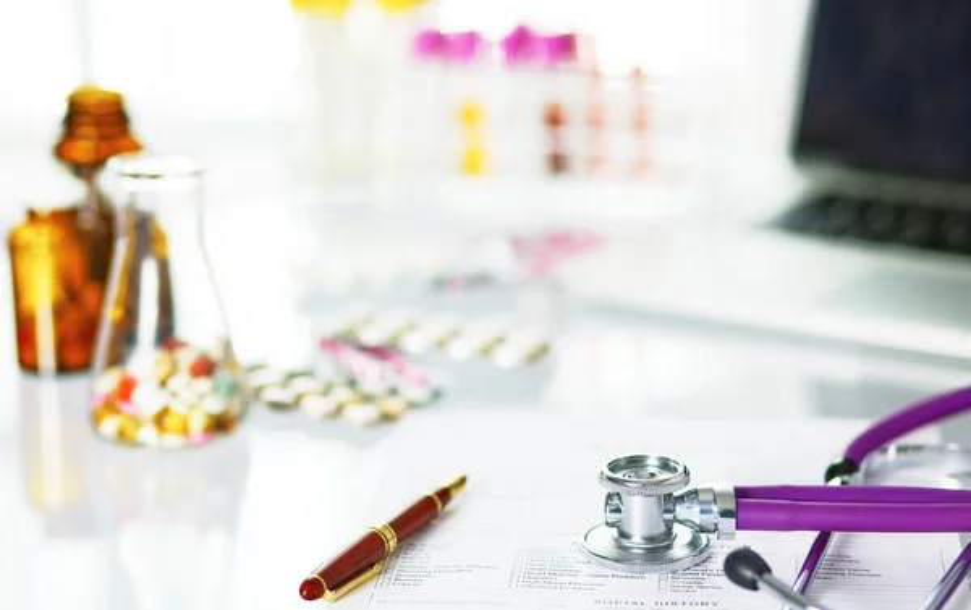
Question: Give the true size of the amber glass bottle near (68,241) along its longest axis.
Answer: About 126 millimeters

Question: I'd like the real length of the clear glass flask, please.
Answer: About 118 millimeters

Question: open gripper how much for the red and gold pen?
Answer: About 10 millimeters

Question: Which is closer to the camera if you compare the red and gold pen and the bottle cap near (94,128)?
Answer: The red and gold pen

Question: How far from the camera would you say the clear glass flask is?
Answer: About 829 millimeters

